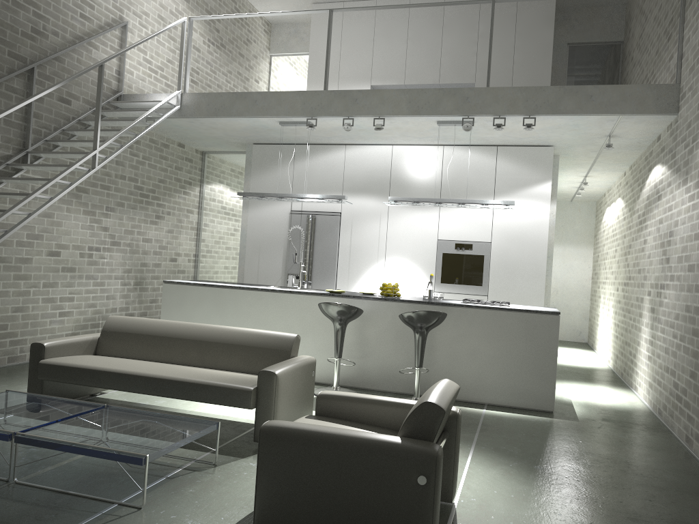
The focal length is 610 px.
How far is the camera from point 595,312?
11.8m

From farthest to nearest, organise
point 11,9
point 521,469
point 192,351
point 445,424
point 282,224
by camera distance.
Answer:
point 282,224 → point 11,9 → point 192,351 → point 521,469 → point 445,424

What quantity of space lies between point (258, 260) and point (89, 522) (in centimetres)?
609

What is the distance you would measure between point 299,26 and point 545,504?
10557 mm

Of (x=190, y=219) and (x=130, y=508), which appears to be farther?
(x=190, y=219)

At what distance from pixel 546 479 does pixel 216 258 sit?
691 cm

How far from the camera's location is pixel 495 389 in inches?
236

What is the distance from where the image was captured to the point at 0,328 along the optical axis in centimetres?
624

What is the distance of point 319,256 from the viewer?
8.51 meters

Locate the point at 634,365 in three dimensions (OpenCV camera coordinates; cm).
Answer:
(349, 127, 741)

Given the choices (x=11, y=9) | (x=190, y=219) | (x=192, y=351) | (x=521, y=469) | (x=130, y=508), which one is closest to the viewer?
(x=130, y=508)

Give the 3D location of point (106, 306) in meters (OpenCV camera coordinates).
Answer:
(-3.14, 0.57, 7.80)

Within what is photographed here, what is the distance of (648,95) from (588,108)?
0.57 metres

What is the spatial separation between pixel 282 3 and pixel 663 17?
21.7ft

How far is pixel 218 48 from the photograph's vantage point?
10.1 meters

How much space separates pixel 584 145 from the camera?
762 cm

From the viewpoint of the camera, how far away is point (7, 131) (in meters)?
6.18

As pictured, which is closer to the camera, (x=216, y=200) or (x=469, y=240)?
(x=469, y=240)

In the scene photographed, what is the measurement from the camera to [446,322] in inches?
242

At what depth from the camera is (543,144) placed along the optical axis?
25.3ft

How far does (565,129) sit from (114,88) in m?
5.55

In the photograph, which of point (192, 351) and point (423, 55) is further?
point (423, 55)

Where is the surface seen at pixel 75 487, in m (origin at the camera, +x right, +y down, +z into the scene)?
(-1.47, 1.21, 3.26)
